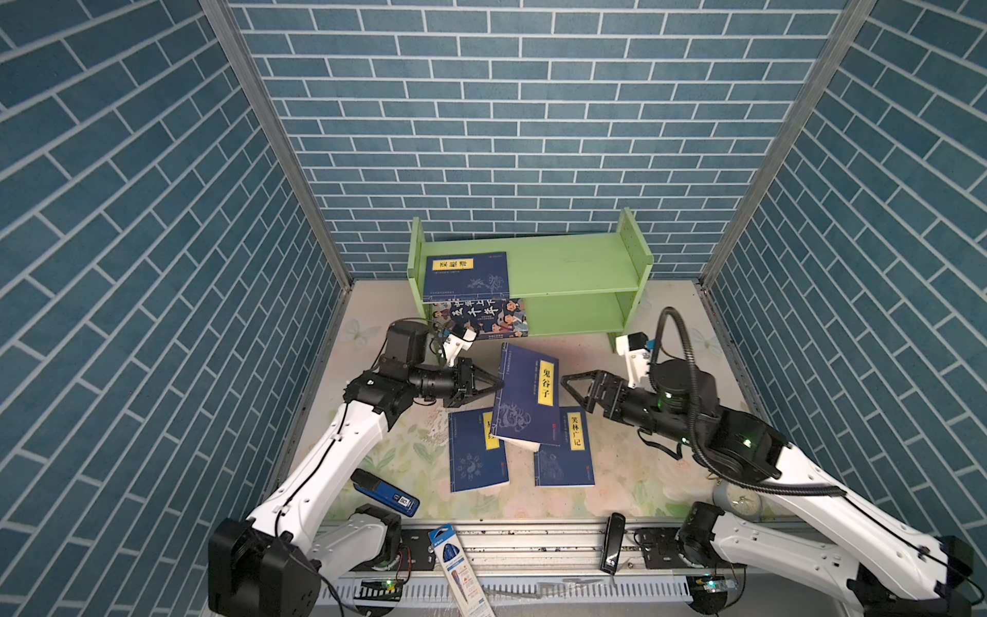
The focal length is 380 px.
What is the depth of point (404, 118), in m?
0.890
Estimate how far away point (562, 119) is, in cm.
89.0
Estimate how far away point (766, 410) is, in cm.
100.1
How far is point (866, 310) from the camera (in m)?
0.709
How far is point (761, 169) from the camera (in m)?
0.982
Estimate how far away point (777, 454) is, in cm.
46.1
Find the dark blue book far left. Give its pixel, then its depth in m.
(458, 421), 0.928 m
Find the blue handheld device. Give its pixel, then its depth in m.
(372, 485), 0.793 m
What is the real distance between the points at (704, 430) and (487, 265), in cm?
56.4
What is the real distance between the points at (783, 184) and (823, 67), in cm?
25.0
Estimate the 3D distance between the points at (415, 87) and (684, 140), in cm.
65.2
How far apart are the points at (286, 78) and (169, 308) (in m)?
0.552
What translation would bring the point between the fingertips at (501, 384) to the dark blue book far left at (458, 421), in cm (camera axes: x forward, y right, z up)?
21.1, -11.1, -12.9
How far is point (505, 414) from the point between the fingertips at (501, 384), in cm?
5.5
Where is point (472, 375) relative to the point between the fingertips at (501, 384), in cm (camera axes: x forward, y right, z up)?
-4.0, -5.1, 2.4
